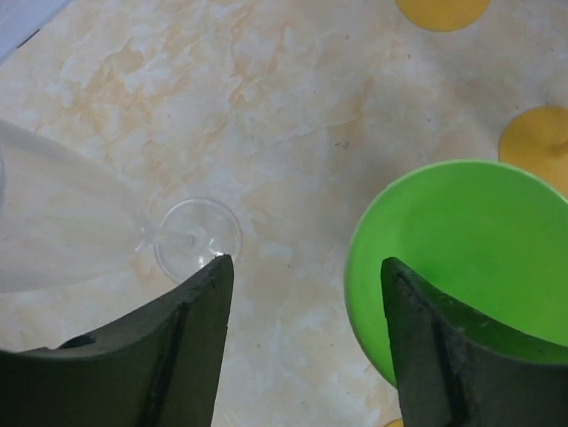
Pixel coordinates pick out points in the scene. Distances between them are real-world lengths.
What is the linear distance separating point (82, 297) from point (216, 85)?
0.200m

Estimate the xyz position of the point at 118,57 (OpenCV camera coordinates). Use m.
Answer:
(-0.141, -0.133, 0.345)

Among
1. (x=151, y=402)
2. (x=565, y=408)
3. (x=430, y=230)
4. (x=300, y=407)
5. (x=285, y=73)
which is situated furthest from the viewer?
(x=285, y=73)

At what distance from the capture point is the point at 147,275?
31.5 cm

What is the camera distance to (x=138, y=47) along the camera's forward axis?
0.344m

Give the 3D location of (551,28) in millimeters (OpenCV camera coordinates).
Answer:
(205, -143, 293)

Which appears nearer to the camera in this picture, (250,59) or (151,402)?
(151,402)

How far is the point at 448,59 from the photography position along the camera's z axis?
302 mm

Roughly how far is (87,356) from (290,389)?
0.829 feet

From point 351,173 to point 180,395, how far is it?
0.235m

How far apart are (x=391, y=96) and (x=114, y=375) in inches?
11.45

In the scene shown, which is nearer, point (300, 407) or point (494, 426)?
point (494, 426)

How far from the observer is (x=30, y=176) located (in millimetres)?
115

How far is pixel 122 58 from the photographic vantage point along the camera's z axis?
1.131 feet

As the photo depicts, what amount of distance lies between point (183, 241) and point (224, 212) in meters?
0.039

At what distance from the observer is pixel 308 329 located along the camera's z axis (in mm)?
291

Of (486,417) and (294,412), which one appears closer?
(486,417)

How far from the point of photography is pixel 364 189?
0.299m

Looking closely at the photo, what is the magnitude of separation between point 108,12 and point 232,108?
0.147m

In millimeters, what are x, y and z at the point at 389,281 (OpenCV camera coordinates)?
(35, 23, 131)

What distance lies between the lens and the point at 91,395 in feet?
0.183

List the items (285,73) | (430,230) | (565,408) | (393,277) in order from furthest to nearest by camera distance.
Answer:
(285,73) > (430,230) > (393,277) > (565,408)

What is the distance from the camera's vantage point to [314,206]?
0.993 feet
